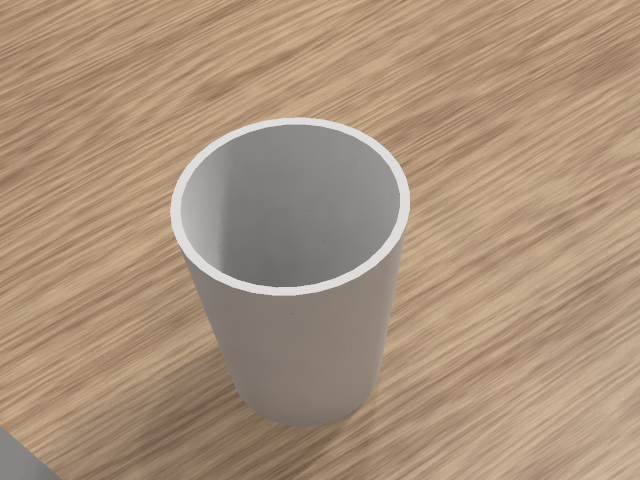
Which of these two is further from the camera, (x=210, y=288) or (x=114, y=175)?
(x=114, y=175)

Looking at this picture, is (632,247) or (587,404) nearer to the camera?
(587,404)

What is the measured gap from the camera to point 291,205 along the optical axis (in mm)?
511

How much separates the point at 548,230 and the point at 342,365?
0.115m

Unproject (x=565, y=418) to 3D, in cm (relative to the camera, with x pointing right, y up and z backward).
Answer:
(7.9, -5.7, -50.9)

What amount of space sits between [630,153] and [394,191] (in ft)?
0.473

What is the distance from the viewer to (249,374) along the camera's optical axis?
19.42 inches

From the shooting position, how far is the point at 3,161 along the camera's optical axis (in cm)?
59.9

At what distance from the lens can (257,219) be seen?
20.10 inches

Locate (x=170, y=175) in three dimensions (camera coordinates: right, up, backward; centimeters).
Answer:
(-5.6, 2.4, -59.0)

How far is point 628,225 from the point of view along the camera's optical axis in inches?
22.12

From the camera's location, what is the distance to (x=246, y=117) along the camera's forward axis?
60.8cm

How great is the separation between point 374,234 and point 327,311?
0.052 meters

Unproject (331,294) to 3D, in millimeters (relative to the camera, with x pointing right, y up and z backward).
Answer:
(3, -15, -449)

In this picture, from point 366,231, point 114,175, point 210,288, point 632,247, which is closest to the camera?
point 210,288

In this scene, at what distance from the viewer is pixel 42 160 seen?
1.963ft

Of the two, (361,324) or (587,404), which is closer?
(361,324)

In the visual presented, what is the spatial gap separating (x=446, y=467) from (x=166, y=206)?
0.494ft

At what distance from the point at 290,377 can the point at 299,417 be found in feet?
0.088

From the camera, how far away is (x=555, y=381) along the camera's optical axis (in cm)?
51.9

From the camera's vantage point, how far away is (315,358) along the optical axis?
18.75 inches

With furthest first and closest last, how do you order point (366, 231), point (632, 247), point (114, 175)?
point (114, 175), point (632, 247), point (366, 231)

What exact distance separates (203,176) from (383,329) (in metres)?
0.073
